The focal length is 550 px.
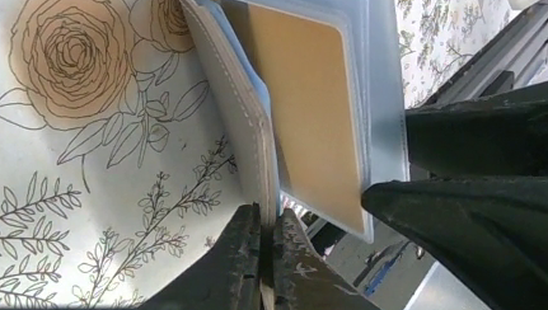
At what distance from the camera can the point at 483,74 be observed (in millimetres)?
472

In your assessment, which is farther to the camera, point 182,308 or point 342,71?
point 342,71

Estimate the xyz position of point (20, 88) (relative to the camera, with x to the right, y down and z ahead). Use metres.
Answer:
(-0.064, -0.017, 0.138)

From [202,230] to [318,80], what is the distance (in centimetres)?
8.2

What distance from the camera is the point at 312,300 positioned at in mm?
83

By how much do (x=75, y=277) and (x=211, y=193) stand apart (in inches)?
2.42

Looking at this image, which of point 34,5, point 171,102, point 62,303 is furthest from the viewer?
point 171,102

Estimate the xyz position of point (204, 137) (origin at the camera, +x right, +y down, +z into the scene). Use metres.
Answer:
(-0.025, -0.006, 0.199)

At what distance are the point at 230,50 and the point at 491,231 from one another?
99mm

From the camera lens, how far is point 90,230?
0.165m

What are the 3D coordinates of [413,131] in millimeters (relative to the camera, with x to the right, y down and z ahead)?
(51, -9, 198)

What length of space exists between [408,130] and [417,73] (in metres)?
0.170

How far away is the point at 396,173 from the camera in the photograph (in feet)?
0.603

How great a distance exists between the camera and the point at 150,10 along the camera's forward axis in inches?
6.60

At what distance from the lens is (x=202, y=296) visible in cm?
8.5

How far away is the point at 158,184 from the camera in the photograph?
185mm

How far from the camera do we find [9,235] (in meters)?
0.144

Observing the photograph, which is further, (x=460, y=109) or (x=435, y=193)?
(x=460, y=109)

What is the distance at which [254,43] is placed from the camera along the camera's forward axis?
16.7cm

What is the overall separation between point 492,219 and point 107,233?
120 mm

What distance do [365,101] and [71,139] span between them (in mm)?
85

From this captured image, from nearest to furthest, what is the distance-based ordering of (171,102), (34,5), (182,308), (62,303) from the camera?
(182,308)
(34,5)
(62,303)
(171,102)
